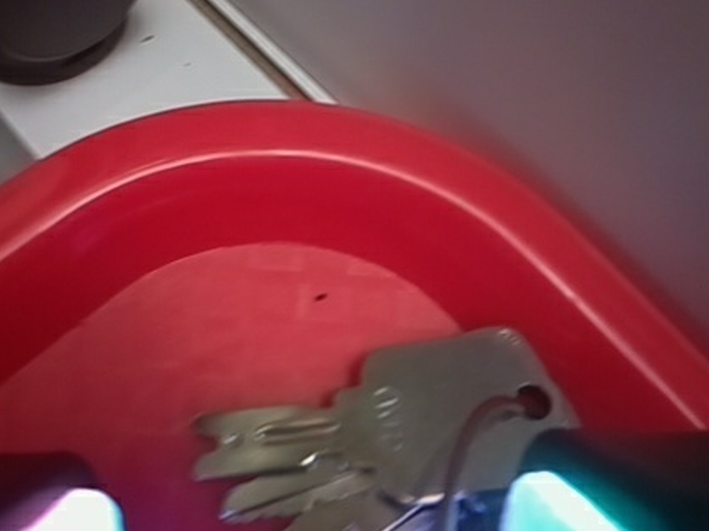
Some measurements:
Prompt: Please identify which of point column 142, row 57 and the silver keys at column 363, row 492 is nearest the camera. Use a full sentence.
Response: Measured from the camera, the closer of point column 142, row 57 and the silver keys at column 363, row 492 is the silver keys at column 363, row 492.

Prompt: What is the distance between the camera and point column 116, row 235? Use a full sentence.
Response: The distance from the camera to point column 116, row 235 is 78 mm.

Prompt: Compare the depth of point column 655, row 310 and point column 24, row 206; which is closer to the camera? Use a full sentence.
Response: Of point column 655, row 310 and point column 24, row 206, nearest the camera position is point column 24, row 206.

Prompt: What's the depth of point column 561, row 242 in this frame? Use a full sentence.
Response: The distance between the lens and point column 561, row 242 is 89 mm.

Prompt: Could you estimate how far point column 82, row 29 is from the camera? Use a full sentence.
Response: The depth of point column 82, row 29 is 91 mm.

